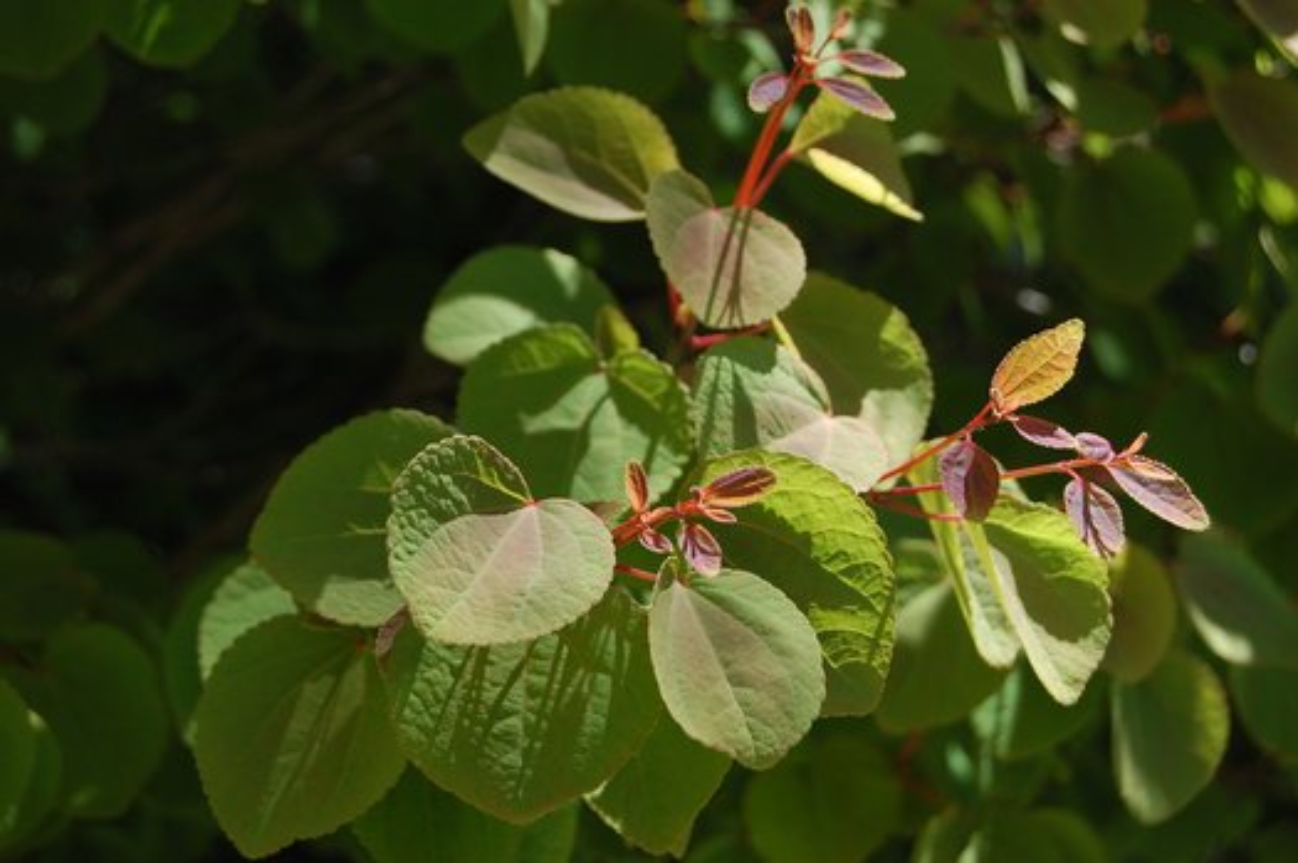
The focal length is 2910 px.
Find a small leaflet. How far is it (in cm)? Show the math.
Position in the image: (1160, 490)
Opposite edges: (1116, 463), (1207, 525)
Size in pixels = √((1207 - 1116)² + (525 - 463)²) = 110 px
Real size ≈ 2.4 cm
Distance = focal length · real size / size in pixels = 2910 · 2.4 / 110 = 63.5 cm
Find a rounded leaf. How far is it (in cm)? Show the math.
Position in the image: (292, 735)
Opposite edges: (265, 854), (320, 629)
Size in pixels = √((320 - 265)² + (854 - 629)²) = 232 px
Real size ≈ 5.2 cm
Distance = focal length · real size / size in pixels = 2910 · 5.2 / 232 = 65.2 cm
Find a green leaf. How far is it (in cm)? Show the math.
Position in the image: (527, 710)
Opposite edges: (399, 738), (653, 686)
Size in pixels = √((653 - 399)² + (738 - 686)²) = 259 px
Real size ≈ 5.5 cm
Distance = focal length · real size / size in pixels = 2910 · 5.5 / 259 = 61.8 cm
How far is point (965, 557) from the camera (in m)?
0.68
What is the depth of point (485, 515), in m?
0.62
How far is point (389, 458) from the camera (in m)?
0.67
